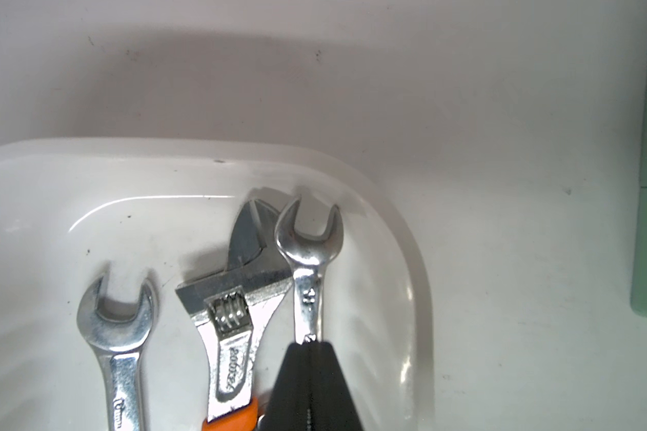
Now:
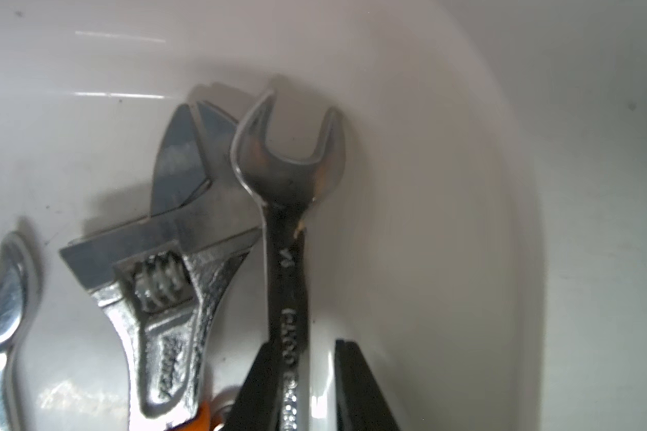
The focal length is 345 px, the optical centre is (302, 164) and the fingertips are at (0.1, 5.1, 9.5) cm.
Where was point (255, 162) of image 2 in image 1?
[288, 238]
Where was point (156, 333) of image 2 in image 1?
[226, 345]
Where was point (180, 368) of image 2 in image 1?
[240, 369]
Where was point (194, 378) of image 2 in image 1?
[248, 378]
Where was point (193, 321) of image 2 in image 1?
[249, 339]
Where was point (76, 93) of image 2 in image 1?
[184, 196]
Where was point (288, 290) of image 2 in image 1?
[308, 321]
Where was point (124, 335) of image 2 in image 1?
[208, 345]
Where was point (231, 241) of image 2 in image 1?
[274, 288]
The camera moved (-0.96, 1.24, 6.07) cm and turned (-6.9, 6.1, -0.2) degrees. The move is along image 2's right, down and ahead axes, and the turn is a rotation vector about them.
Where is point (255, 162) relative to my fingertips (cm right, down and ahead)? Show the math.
Match in image 1: (288, 238)
Lens distortion: small, but non-square pixels can throw off triangulation
Depth ≈ 9.8 cm
Right of the camera = (x - centre x) · depth / focal length = (255 - 302) · 9.8 / 345 = -1.3 cm
Down from the camera = (y - centre y) · depth / focal length = (162 - 164) · 9.8 / 345 = -0.1 cm
From the fingertips = (right, down, depth) - fingertips = (-1.3, -0.1, 9.8) - (0.1, 5.1, 9.5) = (-1.4, -5.2, 0.3) cm
Between the fingers? no
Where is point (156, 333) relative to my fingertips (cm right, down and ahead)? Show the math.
Match in image 1: (226, 345)
Lens distortion: small
Corrected for the turn = (226, 345) rotated by (6.9, -6.1, 0.2) degrees = (191, 299)
Disparity in x = 191 - 156 = 35 px
Pixels from centre = 191 - 302 = -111 px
Depth = (focal length · move right - pixels from centre · move ahead) / disparity = (345 · (-0.96) - (-111) · 6.07) / 35 = (-331.2 - (-673.77)) / 35 = 342.57 / 35 = 9.8 cm
Right of the camera ≈ -4.2 cm
Down from the camera ≈ 4.5 cm
From the fingertips = (right, down, depth) - fingertips = (-4.2, 4.5, 9.8) - (0.1, 5.1, 9.5) = (-4.3, -0.6, 0.3) cm
Between the fingers? maybe
